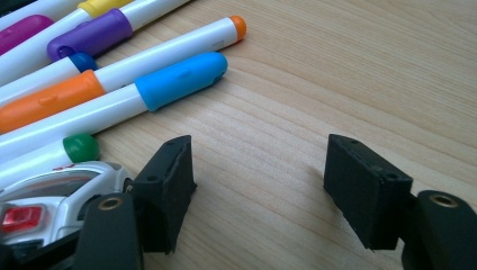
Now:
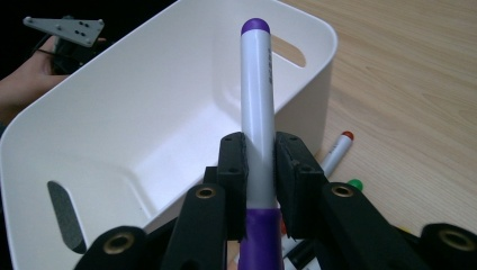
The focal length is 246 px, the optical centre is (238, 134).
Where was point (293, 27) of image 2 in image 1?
out of view
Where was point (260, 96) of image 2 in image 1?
out of view
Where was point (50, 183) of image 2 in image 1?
out of view
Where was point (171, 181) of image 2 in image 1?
out of view
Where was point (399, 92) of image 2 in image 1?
out of view
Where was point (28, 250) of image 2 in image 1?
out of view
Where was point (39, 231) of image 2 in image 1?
out of view
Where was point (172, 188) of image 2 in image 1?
out of view
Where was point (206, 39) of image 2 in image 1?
out of view
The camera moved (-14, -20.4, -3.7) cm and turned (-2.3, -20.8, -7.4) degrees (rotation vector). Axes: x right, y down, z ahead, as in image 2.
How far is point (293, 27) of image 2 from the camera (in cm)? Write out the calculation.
Match in image 1: out of view, so can't triangulate
Estimated depth ≈ 20.9 cm
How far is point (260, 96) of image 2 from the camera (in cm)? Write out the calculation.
Match in image 1: out of view, so can't triangulate
Estimated depth ≈ 10.3 cm
